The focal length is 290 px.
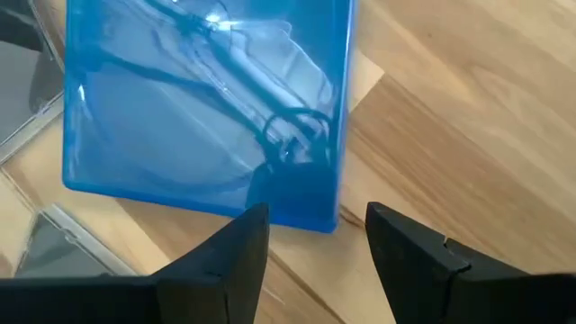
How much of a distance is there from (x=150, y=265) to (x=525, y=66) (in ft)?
0.624

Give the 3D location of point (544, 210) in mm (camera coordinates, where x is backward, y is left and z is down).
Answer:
(-102, -89, 17)

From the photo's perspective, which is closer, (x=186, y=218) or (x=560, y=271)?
(x=560, y=271)

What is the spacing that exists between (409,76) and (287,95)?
0.048 meters

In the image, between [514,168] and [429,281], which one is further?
[514,168]

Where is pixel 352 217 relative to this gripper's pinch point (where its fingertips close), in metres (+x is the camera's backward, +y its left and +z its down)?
(-0.014, -0.014, 0.005)

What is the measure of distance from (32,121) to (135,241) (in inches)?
3.99

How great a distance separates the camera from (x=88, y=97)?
13.7 cm

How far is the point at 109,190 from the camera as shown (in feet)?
0.456

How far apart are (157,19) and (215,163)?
0.071 m

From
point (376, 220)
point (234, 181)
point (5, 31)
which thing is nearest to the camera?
point (376, 220)

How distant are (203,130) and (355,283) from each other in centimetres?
9.4

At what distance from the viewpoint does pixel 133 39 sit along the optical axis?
0.134 metres

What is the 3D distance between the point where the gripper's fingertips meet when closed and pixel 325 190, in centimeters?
1.2

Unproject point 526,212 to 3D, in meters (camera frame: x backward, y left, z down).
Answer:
(-0.104, -0.084, 0.018)

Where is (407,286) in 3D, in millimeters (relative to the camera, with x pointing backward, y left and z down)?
(-75, -30, 32)

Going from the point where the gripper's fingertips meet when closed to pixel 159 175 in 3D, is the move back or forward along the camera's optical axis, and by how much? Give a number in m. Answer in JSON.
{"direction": "forward", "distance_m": 0.026}

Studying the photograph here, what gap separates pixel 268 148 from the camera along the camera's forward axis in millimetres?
124

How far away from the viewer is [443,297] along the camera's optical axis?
2.39 inches

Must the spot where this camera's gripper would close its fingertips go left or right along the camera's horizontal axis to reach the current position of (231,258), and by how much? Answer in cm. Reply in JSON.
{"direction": "left", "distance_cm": 2.4}

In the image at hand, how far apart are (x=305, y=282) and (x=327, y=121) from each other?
0.073 meters

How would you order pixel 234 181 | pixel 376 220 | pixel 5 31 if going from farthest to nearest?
pixel 5 31 → pixel 234 181 → pixel 376 220

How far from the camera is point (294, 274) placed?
0.133 metres

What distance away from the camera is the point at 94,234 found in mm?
168

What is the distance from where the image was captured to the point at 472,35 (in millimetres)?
105

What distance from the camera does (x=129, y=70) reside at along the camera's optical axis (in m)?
0.134
